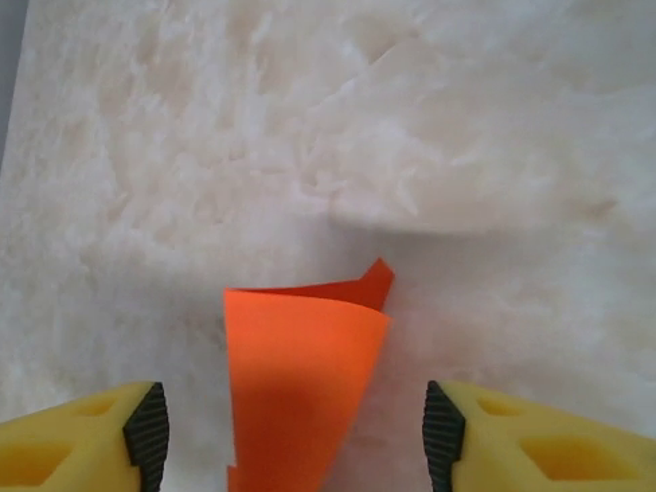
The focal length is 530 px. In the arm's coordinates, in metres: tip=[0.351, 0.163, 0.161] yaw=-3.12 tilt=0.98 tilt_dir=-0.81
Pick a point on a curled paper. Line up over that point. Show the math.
Curled paper: pixel (300, 405)
Spot straight below the gripper: (580, 358)
Offset right in the picture: about -0.092 m
Offset up in the picture: about -0.020 m
Picture right, in the arm's axes = (cos(yaw), sin(yaw)) = (cos(-3.12), sin(-3.12)) = (-1.000, -0.022)
Picture up, in the arm's axes = (-sin(yaw), cos(yaw)) = (0.022, -1.000)
Move = offset right * picture right + offset up * picture up = -0.092 * (-1.000, -0.022) + (-0.020) * (0.022, -1.000) = (0.092, 0.022) m
Goal = tip + move = (0.351, 0.163) + (0.092, 0.022) = (0.443, 0.185) m
Distance to move = sqrt(0.092^2 + 0.022^2) = 0.095 m
Lined up before the move (within 0.02 m)? 0.095 >= 0.02, so no
